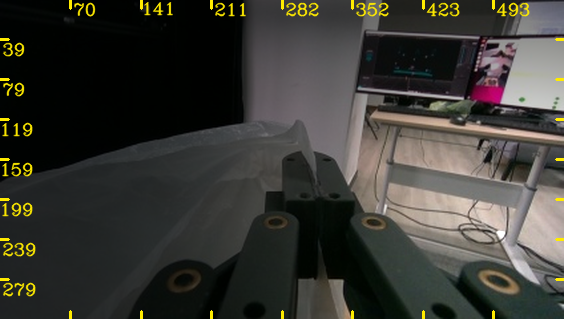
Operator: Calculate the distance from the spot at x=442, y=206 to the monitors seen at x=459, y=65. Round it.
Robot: Somewhere around 1.1 meters.
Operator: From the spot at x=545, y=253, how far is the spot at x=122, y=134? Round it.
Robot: I'd say 2.4 meters.
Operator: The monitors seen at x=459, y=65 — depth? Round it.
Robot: Somewhere near 1.6 meters.
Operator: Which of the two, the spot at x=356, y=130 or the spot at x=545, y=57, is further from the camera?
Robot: the spot at x=356, y=130
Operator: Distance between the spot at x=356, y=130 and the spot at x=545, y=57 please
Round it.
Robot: ~1.1 meters
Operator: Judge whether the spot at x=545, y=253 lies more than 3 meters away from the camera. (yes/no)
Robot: no
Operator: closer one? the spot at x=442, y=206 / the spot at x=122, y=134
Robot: Should be the spot at x=122, y=134.
